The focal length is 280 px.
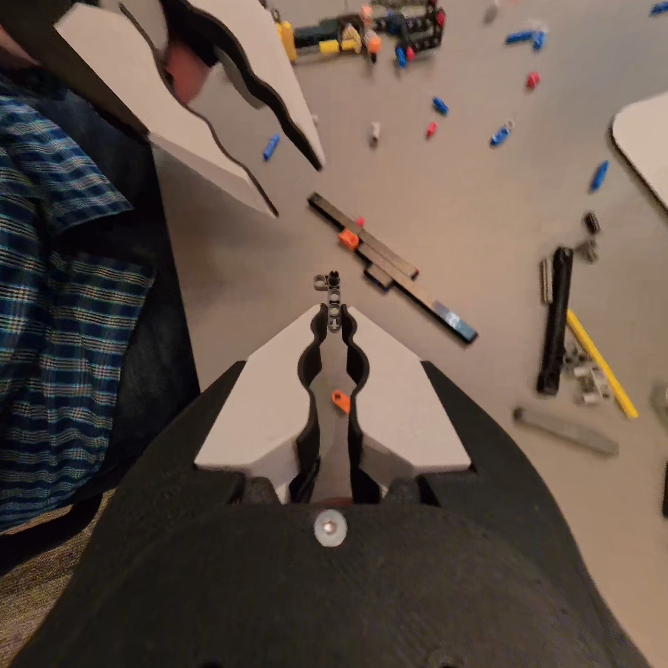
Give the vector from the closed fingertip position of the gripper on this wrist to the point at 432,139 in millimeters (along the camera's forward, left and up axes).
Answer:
(78, -81, 145)

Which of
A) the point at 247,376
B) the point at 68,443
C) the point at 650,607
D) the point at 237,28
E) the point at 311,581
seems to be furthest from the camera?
the point at 68,443

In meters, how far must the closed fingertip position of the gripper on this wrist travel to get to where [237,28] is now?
0.131

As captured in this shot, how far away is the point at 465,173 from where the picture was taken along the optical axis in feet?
0.722

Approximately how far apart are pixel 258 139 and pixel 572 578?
11.94 inches

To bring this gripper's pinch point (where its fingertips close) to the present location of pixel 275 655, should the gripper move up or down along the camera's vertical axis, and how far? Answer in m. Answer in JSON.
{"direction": "down", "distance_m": 0.057}

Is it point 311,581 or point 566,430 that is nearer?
point 311,581

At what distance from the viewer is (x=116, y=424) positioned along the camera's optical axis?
224 mm

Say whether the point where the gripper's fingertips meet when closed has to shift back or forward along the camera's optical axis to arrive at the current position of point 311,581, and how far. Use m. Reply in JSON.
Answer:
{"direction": "back", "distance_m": 0.109}

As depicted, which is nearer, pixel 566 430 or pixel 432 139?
pixel 566 430

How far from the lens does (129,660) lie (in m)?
0.036

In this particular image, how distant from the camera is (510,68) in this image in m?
0.243

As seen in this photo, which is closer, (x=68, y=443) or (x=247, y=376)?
(x=247, y=376)

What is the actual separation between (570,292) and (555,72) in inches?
7.98

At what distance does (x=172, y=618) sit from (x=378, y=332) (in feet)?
0.296

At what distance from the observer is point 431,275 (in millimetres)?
201

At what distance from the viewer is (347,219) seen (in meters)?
0.208

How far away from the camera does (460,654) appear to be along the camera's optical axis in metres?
0.037

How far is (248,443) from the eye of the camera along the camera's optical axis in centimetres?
6.8

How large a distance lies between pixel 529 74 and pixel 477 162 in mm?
103

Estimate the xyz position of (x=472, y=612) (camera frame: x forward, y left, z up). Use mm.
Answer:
(41, -20, -40)

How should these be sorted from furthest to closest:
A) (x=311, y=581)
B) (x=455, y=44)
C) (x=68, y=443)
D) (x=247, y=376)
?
(x=455, y=44) > (x=68, y=443) > (x=247, y=376) > (x=311, y=581)

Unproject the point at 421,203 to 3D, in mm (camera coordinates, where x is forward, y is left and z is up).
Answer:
(216, -68, 100)

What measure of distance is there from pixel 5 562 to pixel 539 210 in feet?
1.877

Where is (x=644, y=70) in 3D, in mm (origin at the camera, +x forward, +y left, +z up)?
(234, -259, 220)

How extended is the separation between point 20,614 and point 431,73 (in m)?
1.465

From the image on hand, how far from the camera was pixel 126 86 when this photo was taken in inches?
4.65
